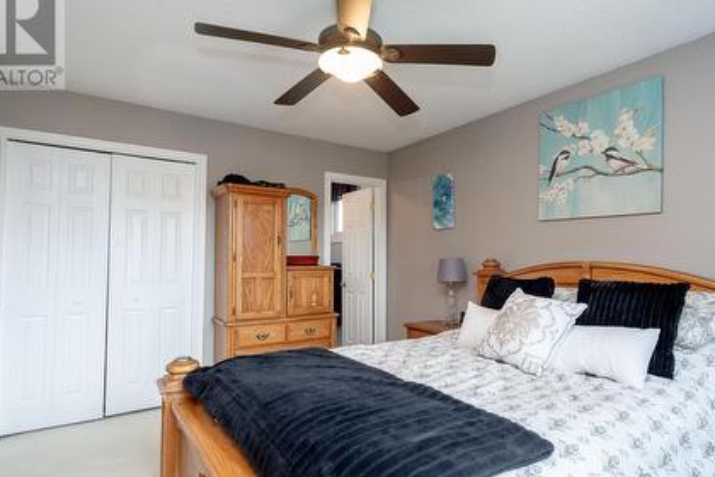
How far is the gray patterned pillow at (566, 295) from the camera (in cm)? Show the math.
Edge pixels: (553, 293), (577, 295)
Physical size ≈ 14.8 cm
Size in the image = √((577 - 553)² + (295 - 293)²) = 24 px
Focal length ≈ 420 px
Depth = focal length · physical size / size in the image = 420 · 14.8 / 24 = 259.0 cm
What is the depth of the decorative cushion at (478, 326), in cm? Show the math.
Edge pixels: (484, 306), (470, 349)
Physical size ≈ 27.5 cm
Size in the image = √((484 - 470)² + (349 - 306)²) = 45 px
Depth = focal length · physical size / size in the image = 420 · 27.5 / 45 = 256.7 cm
